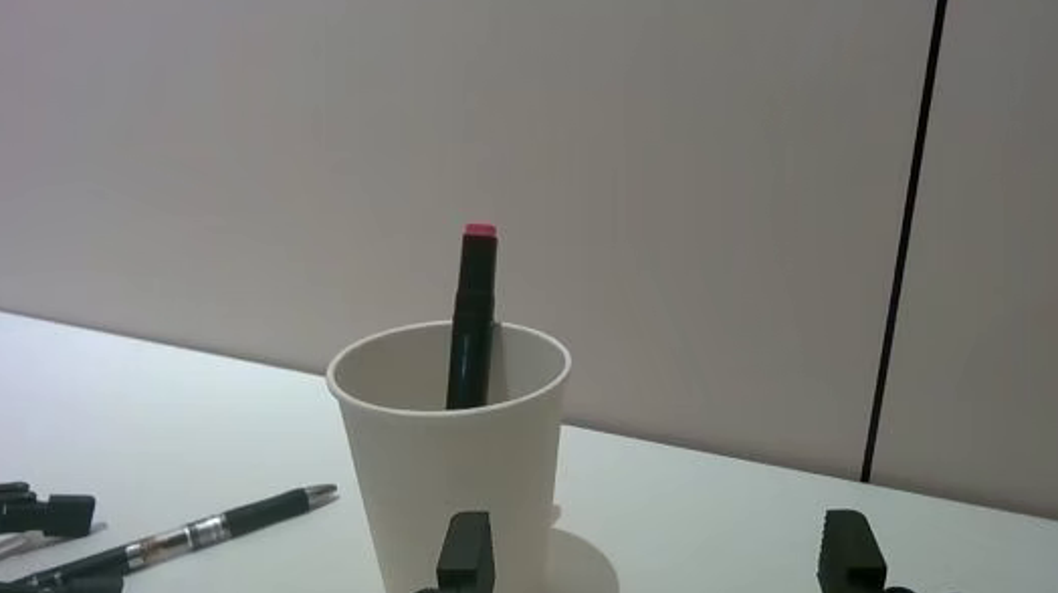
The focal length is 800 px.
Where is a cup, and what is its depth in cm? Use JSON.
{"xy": [453, 470], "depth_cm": 25.9}
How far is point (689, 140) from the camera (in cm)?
40.3
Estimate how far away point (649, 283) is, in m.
0.441
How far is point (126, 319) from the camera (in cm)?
61.2
